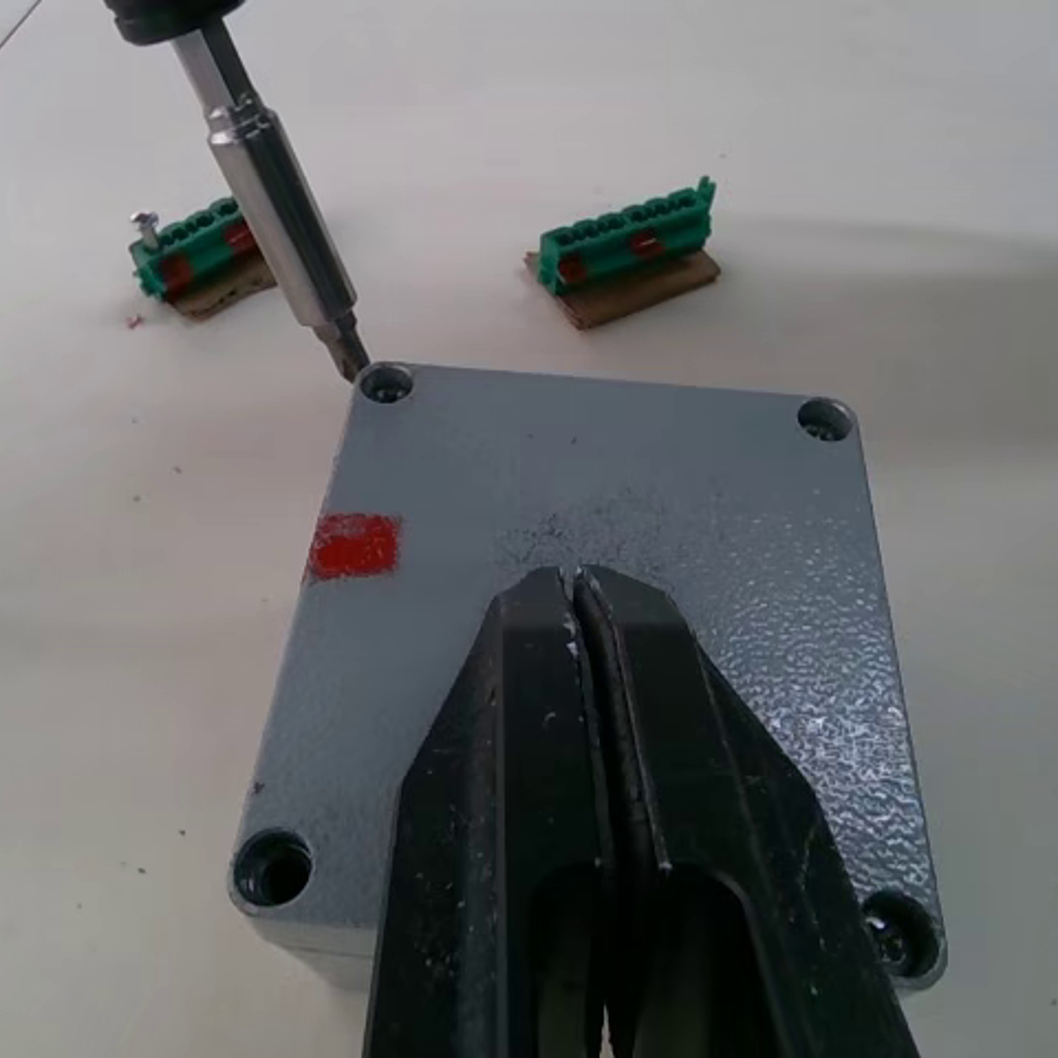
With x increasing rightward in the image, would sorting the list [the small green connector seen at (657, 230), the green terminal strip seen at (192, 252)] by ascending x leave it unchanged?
no
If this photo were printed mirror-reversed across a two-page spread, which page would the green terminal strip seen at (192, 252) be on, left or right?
right
